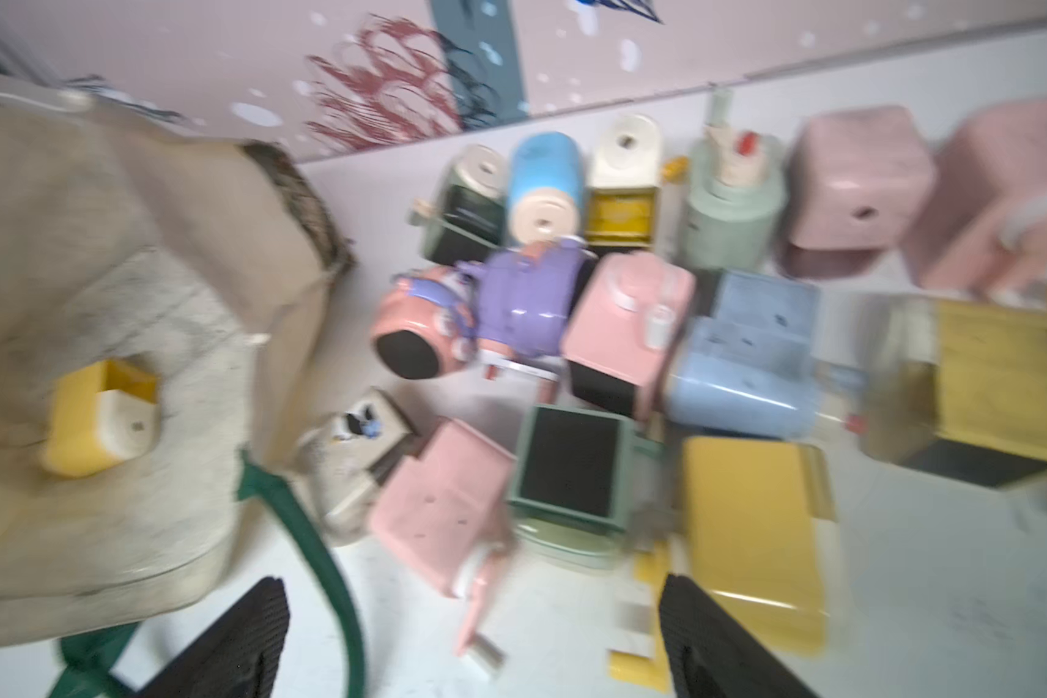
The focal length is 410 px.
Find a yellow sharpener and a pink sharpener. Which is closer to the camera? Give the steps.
Yellow sharpener: at (104, 414), depth ~ 34.2 cm
Pink sharpener: at (438, 518), depth ~ 22.5 cm
Depths: 22.5 < 34.2
Closer: pink sharpener
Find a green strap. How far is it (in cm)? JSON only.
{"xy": [263, 485], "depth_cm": 23.4}
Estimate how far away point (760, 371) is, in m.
0.215
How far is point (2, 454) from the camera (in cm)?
35.1
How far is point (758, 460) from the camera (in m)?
0.203
